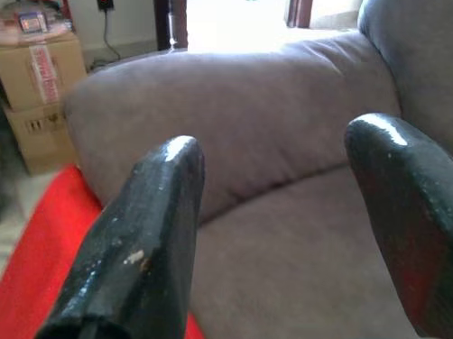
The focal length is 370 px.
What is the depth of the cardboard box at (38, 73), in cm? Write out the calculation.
Physical size ≈ 17.3 cm
Edges: (33, 45), (45, 104)
Size in pixels = √((45 − 33)² + (104 − 45)²) = 60 px
Depth = focal length × physical size ÷ size in pixels = 370 × 17.3 ÷ 60 = 106.7 cm
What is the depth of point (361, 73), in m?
0.639
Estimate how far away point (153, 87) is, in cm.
47.9
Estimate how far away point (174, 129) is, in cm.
45.8
